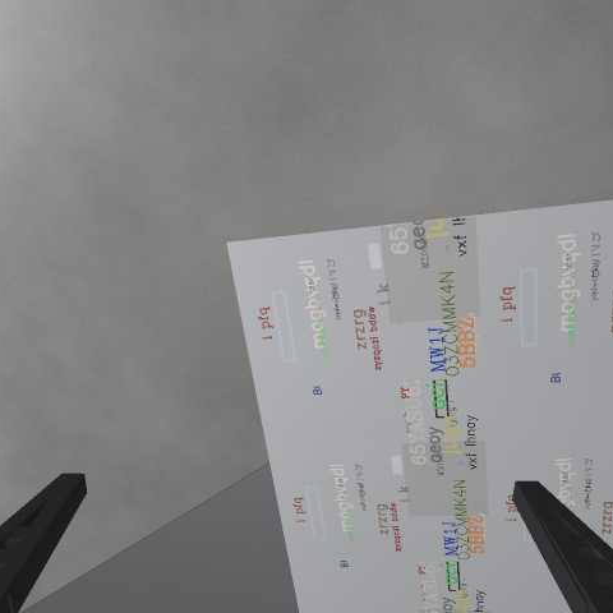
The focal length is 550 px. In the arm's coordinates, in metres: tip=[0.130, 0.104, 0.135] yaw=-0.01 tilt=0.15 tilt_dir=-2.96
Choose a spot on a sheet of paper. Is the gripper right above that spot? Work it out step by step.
Sheet of paper: pixel (485, 400)
Going straight down, the gripper lands at: (337, 330)
Error right in the picture ≈ 0.054 m
Error up in the picture ≈ -0.023 m
Picture right, in the arm's axes = (cos(yaw), sin(yaw)) = (cos(-0.01), sin(-0.01)) = (1.000, -0.010)
Picture up, in the arm's axes = (-sin(yaw), cos(yaw)) = (0.010, 1.000)
Move = error right × picture right + error up × picture up = 0.054 × (1.000, -0.010) + (-0.023) × (0.010, 1.000) = (0.054, -0.024) m
Goal = tip + move = (0.130, 0.104) + (0.054, -0.024) = (0.184, 0.080) m
Length of the move = √(0.054² + (-0.024)²) = 0.059 m
Lined up (within 0.02 m)? 0.059 ≥ 0.02, so no
